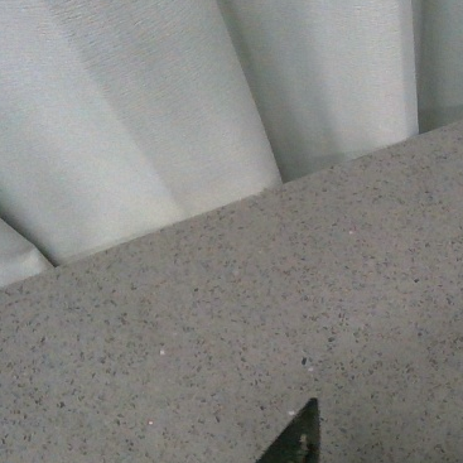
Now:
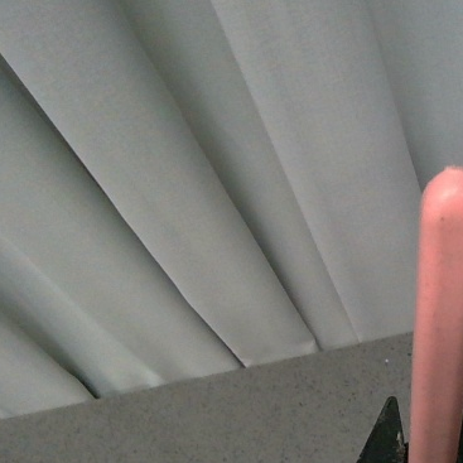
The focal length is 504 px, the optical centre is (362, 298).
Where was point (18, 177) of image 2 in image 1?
out of view
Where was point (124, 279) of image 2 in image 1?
out of view
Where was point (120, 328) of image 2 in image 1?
out of view
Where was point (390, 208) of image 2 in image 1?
out of view
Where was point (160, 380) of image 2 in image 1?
out of view
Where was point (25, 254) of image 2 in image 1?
out of view
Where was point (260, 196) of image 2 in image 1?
out of view
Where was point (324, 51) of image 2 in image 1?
out of view
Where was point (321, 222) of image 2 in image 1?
out of view
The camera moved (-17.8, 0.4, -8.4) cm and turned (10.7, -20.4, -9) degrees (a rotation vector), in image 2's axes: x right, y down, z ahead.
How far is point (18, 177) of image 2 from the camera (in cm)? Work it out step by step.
In image 1: out of view, so can't triangulate
Estimated depth ≈ 35.1 cm
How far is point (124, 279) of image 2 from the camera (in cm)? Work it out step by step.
In image 1: out of view, so can't triangulate
Estimated depth ≈ 42.4 cm
